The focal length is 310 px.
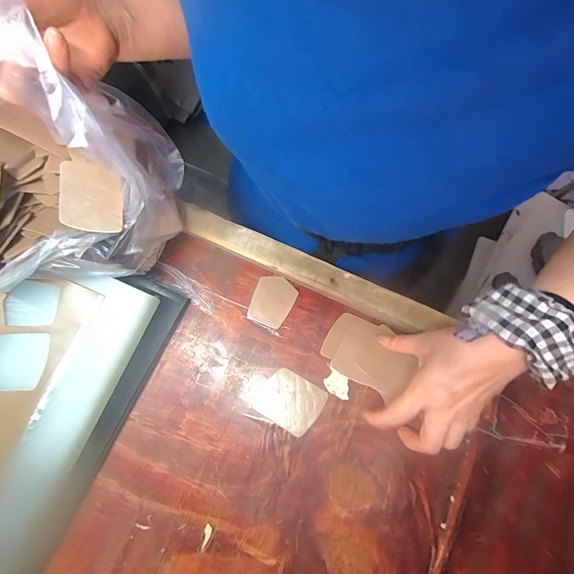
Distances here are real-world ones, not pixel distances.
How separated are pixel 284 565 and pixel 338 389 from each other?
0.181m

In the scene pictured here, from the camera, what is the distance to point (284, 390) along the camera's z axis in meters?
0.355

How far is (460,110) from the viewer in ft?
0.507

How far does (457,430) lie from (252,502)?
0.221 m

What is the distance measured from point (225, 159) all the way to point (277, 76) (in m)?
1.439

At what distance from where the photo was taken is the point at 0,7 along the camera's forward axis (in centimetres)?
17.8

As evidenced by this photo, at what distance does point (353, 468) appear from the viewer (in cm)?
33.9

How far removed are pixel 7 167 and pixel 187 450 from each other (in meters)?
0.361

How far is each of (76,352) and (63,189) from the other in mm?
164

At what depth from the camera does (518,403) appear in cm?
35.2

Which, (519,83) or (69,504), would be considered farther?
(69,504)

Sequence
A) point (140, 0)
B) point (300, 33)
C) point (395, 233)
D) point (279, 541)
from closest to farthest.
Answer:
point (300, 33) → point (395, 233) → point (140, 0) → point (279, 541)

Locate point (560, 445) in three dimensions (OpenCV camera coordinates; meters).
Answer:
(0.293, 0.170, 0.337)

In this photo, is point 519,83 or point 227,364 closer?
point 519,83

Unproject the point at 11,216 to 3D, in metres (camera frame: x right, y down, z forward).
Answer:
(-0.285, -0.073, 0.325)

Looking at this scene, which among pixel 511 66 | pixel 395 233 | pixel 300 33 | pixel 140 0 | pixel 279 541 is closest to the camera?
pixel 511 66

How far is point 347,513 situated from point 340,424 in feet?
0.286

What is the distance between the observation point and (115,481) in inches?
13.39

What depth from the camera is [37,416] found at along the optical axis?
0.307 metres

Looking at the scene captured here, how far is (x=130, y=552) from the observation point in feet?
1.067

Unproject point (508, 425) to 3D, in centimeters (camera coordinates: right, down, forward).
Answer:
(24.1, 15.1, 34.3)

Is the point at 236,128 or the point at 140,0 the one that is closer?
the point at 236,128

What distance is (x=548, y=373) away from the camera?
9.29 inches
